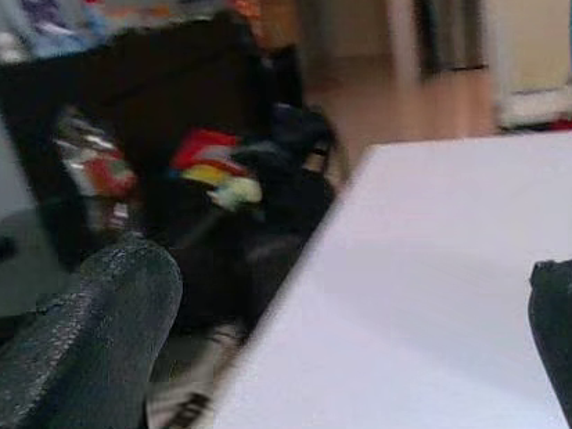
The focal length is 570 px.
The point at column 338, row 289 sits 45.5 cm from the camera.
The range from the camera to the point at column 362, row 411 is 33.2 cm.
The distance of the point at column 338, row 289 from the point at column 364, row 343 is about 7.5 cm.
The distance from the camera to the point at column 364, row 343 is 38.7 cm.
Checking the point at column 308, row 271 against the point at column 64, row 403, the farther from the camera turns out to be the point at column 308, row 271.
The camera is separated from the point at column 330, row 223 by 56.9 cm.
The distance between the lens and the point at column 29, row 349 is 6.5 cm.
